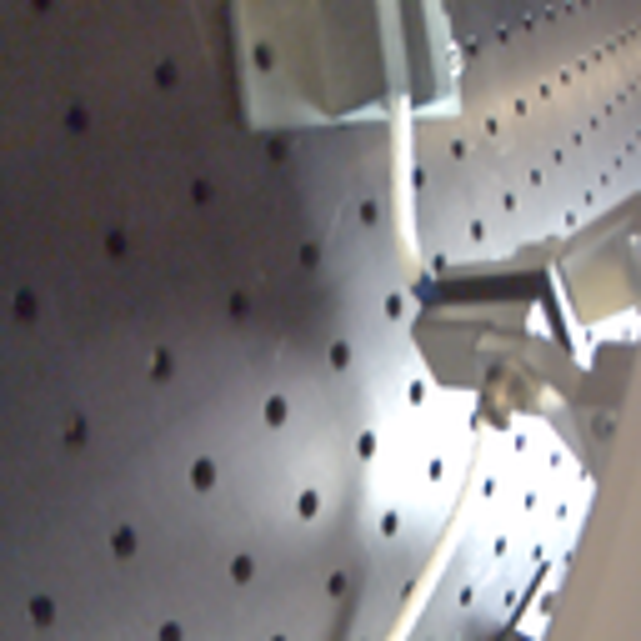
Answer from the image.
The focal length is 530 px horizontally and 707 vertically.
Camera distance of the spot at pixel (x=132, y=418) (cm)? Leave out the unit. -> 12.2
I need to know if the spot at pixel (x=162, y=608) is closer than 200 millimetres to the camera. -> yes
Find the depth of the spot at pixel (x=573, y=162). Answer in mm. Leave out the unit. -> 244
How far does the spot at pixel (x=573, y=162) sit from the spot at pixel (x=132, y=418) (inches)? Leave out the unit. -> 8.9
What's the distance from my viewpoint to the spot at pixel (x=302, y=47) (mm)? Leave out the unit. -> 143
